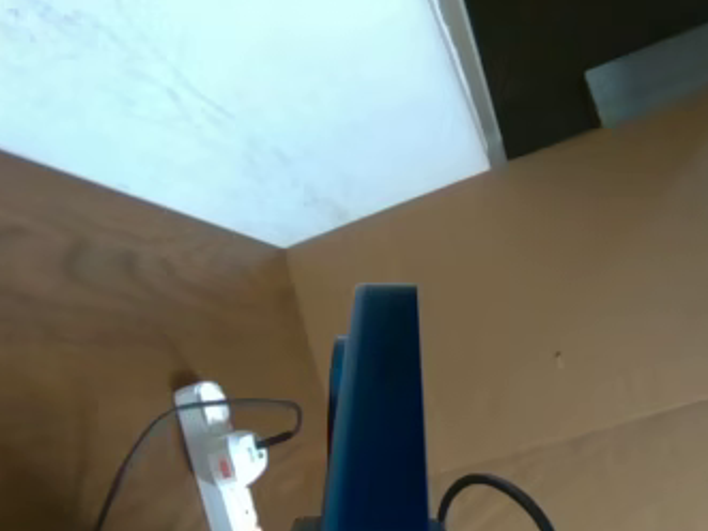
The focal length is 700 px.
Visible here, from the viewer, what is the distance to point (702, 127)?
37.66 inches

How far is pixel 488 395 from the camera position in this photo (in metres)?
1.021

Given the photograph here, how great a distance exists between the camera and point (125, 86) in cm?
54.0

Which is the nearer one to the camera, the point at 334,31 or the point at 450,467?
the point at 334,31

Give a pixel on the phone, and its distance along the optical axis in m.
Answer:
(377,482), 0.078 m

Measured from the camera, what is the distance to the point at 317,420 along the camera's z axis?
40.79 inches

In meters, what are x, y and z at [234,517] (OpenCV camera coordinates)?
(-0.116, 0.244, 0.663)

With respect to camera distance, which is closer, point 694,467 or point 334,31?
point 334,31

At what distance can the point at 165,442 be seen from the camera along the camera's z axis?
646mm

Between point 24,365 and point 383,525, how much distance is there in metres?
0.505

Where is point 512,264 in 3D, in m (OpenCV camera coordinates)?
(0.234, -0.001, 1.023)

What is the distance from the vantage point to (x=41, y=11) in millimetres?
431

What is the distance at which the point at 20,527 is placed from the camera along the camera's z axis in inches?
17.87

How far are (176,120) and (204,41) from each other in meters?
0.123

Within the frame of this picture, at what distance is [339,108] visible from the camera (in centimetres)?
69.3

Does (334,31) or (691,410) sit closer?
(334,31)

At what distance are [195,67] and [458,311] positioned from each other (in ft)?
2.016

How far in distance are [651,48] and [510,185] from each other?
320 millimetres
